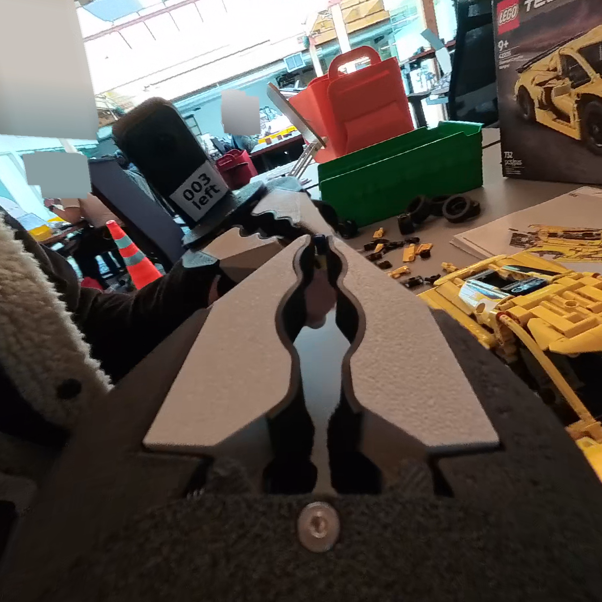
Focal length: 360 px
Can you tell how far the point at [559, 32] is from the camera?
approx. 40.7 cm

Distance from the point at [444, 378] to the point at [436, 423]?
approx. 1.1 cm

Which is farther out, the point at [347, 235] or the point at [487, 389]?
the point at [347, 235]

